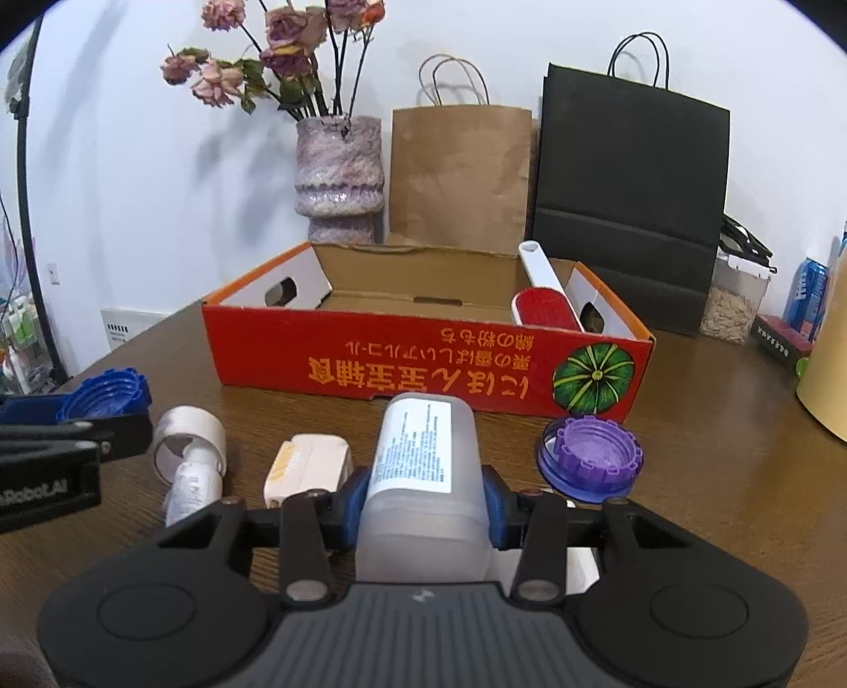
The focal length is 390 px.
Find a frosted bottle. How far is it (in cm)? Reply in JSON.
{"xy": [424, 517], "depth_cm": 10.3}
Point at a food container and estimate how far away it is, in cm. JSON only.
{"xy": [739, 282], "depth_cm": 39.8}
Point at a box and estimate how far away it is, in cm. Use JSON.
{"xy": [324, 318], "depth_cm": 24.9}
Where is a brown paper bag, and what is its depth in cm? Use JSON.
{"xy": [460, 161], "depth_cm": 47.4}
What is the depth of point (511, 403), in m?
0.271
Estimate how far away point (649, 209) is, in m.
0.397
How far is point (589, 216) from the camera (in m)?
0.425
